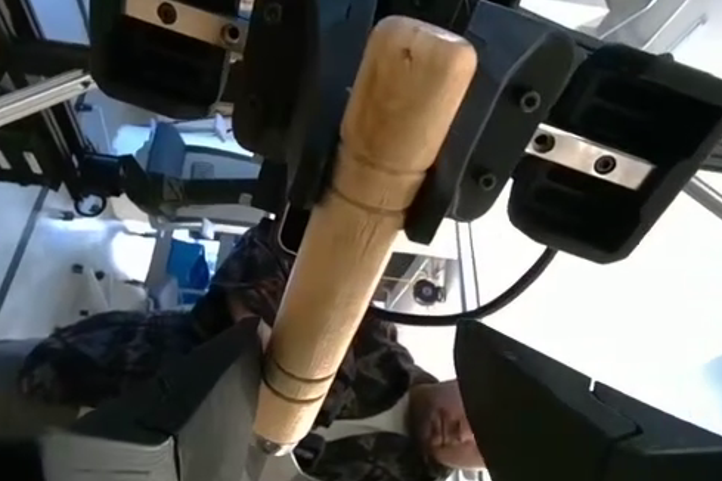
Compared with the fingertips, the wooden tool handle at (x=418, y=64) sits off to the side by 5 millimetres right.
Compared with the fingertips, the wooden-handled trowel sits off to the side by 26 millimetres left.
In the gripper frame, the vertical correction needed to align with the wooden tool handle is 58 millimetres up.
